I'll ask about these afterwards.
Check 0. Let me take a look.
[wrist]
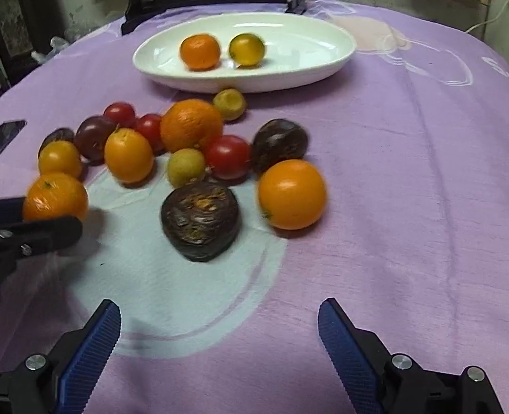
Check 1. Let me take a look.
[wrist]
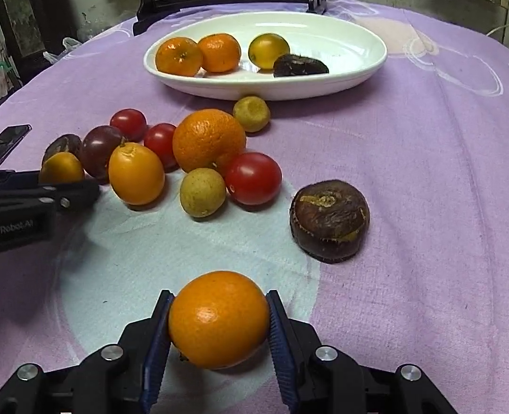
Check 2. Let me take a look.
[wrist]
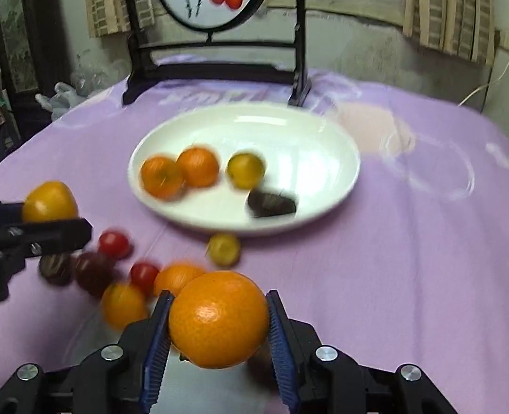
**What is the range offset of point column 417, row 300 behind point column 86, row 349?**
about 0.032 m

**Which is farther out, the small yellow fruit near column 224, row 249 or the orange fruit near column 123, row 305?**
the small yellow fruit

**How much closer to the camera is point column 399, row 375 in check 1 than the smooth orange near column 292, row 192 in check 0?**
0.081 m

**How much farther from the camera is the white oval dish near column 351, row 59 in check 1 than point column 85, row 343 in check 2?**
0.097 m

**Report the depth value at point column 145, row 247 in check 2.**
about 0.254 m

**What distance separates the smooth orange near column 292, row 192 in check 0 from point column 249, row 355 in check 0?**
about 0.081 m

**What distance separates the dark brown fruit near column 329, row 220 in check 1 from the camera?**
about 0.132 m

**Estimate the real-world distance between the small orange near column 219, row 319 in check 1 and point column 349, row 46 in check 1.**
about 0.329 m

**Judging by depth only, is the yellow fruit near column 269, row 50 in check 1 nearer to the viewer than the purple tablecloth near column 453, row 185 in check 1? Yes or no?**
no

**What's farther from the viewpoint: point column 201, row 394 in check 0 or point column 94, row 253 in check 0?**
point column 94, row 253 in check 0

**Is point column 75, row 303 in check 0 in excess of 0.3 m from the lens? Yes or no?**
no

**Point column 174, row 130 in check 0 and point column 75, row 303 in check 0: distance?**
about 0.125 m

